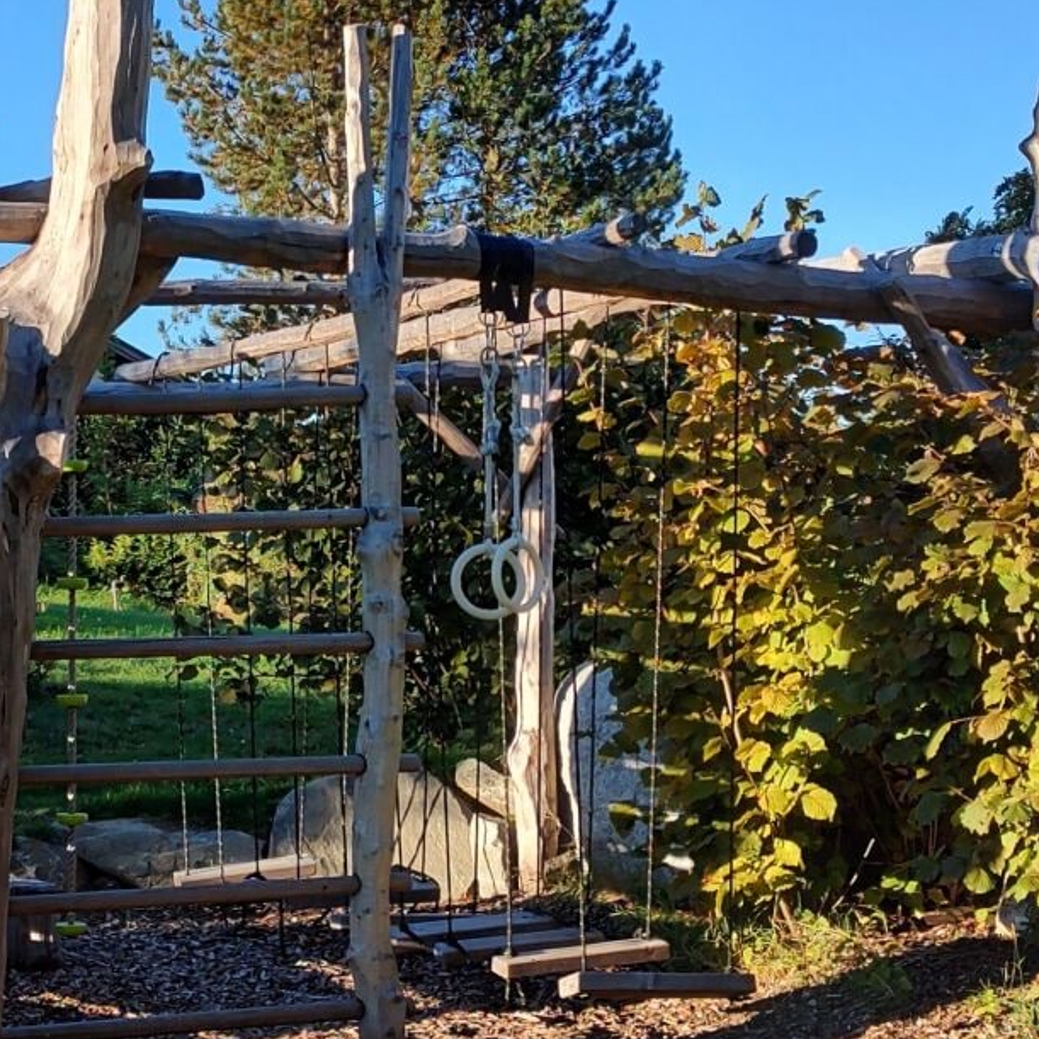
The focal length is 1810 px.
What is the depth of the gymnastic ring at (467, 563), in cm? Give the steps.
Opposite edges: (484, 541), (484, 621)
True size: about 23.2 cm
Size in the image = 621 - 541 = 80 px
Depth = focal length * true size / size in the image = 1810 * 23.2 / 80 = 524.9 cm
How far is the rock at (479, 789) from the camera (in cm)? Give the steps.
Opposite edges: (452, 774), (513, 808)
True size: about 33.0 cm
Size in the image = sqrt((513 - 452)^2 + (808 - 774)^2) = 70 px
Depth = focal length * true size / size in the image = 1810 * 33.0 / 70 = 853.3 cm
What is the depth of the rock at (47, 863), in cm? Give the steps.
Opposite edges: (10, 863), (76, 863)
True size: about 28.5 cm
Size in the image = 76 - 10 = 66 px
Depth = focal length * true size / size in the image = 1810 * 28.5 / 66 = 781.6 cm
